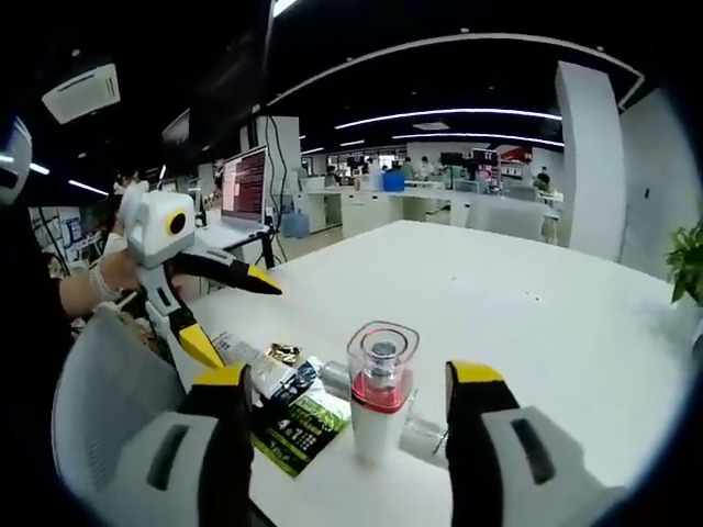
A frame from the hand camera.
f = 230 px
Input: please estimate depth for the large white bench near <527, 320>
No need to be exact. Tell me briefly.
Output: Maybe 14 inches.
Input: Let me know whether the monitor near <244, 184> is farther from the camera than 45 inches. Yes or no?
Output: No.
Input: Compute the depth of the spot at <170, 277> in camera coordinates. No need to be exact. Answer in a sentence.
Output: The spot at <170, 277> sits about 8 inches away.
